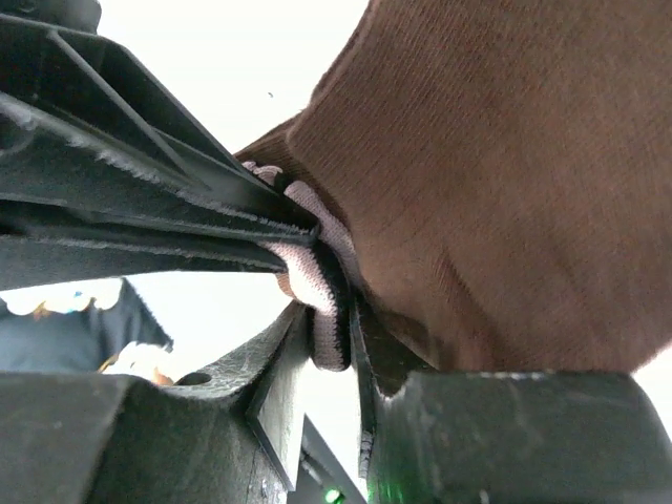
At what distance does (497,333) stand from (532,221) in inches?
1.24

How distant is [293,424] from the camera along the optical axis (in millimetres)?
119

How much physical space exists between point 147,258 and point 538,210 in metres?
0.087

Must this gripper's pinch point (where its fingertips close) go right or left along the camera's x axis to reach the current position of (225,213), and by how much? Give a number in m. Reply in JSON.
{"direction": "left", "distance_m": 0.024}

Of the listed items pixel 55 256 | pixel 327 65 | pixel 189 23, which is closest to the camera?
pixel 55 256

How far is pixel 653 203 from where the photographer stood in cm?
6.6

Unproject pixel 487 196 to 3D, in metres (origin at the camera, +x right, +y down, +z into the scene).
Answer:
(0.030, -0.011, 0.085)

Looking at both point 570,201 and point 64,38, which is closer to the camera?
point 570,201

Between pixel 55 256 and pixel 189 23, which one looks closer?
pixel 55 256

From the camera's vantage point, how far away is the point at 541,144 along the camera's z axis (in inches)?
2.90

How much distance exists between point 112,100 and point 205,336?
1.417ft

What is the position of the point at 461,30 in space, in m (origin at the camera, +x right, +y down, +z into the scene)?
(0.020, -0.037, 0.070)

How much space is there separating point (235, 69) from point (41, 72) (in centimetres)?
5.8

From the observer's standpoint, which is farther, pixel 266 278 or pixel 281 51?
pixel 266 278

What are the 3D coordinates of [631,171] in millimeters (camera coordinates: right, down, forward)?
(47, -13, 66)

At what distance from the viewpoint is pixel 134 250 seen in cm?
9.3

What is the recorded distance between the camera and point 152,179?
0.085 metres

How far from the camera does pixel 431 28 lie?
2.83 inches

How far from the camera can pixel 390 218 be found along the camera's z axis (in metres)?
0.101

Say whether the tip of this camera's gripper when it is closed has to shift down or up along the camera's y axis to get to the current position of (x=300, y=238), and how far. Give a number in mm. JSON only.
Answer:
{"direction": "up", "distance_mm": 22}

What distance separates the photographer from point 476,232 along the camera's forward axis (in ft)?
0.297

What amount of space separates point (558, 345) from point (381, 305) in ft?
0.154

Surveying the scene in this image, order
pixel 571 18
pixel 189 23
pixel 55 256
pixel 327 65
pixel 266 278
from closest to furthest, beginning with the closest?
pixel 571 18 < pixel 55 256 < pixel 327 65 < pixel 189 23 < pixel 266 278

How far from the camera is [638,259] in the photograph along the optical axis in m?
0.073

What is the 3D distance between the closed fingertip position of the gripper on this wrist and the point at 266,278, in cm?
8.3

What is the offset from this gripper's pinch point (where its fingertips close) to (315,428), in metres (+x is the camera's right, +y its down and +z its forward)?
(-0.017, 0.122, 0.174)

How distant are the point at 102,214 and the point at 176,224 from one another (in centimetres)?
1.5
